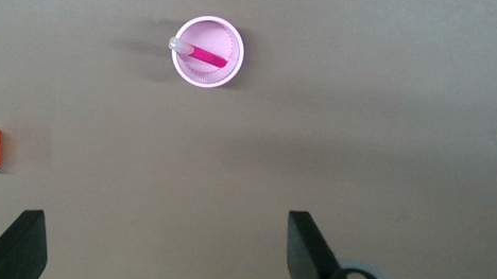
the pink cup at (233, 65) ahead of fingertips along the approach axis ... 38.8 cm
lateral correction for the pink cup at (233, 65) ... right
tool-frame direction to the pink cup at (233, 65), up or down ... up
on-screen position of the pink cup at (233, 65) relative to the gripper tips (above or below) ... above
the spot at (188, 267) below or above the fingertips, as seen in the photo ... below
